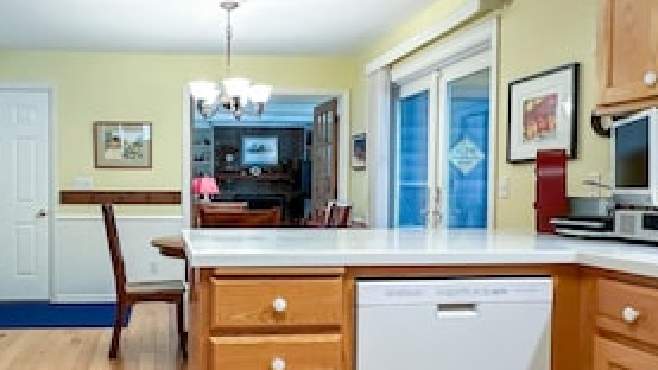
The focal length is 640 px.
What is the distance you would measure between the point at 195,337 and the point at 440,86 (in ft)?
9.68

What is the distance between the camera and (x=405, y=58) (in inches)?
188

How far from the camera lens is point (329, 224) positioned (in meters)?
4.80

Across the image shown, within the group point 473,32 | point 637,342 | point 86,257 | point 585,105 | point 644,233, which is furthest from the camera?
point 86,257

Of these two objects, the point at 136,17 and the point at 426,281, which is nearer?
the point at 426,281

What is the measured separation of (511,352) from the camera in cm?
193

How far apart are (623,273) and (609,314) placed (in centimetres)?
13

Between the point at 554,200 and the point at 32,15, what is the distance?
3.45 metres

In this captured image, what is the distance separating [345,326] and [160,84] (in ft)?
14.0

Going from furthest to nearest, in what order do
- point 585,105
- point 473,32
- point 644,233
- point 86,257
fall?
point 86,257
point 473,32
point 585,105
point 644,233

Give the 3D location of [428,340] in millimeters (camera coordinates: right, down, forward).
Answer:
(264, 439, 1866)

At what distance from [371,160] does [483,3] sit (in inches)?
77.0

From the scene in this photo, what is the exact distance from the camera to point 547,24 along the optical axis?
3126 mm

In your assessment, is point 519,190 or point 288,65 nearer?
point 519,190

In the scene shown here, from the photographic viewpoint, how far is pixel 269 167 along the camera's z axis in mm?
11477

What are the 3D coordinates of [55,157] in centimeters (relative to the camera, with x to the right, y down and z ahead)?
(-241, -24, 534)

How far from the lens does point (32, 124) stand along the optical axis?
5299mm

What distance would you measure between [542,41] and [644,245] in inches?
49.5

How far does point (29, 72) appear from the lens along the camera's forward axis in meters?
5.29

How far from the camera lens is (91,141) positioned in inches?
214

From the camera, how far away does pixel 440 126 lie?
14.0ft

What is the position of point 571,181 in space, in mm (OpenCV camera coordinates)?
(987, -9, 2937)

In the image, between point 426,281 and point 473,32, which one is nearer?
point 426,281
